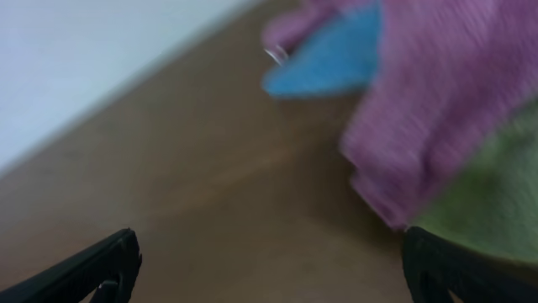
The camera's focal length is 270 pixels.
In the wrist camera image, what side-to-side and up-down translation aligns the tool tip with the cloth at (331, 66)? -> 2.7 inches right / 1.2 inches up
